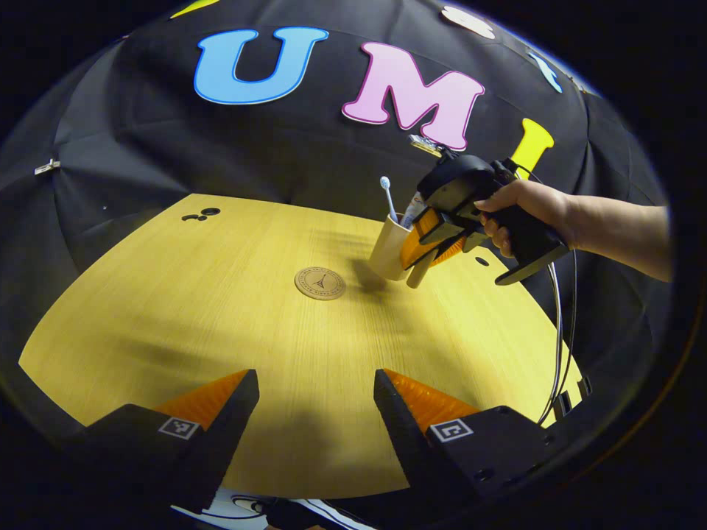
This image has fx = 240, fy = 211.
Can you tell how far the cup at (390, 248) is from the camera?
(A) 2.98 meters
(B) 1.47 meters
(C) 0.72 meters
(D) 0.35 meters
D
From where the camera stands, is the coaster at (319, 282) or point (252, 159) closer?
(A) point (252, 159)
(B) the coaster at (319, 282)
B
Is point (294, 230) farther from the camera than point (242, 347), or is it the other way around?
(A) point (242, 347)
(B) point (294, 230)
B
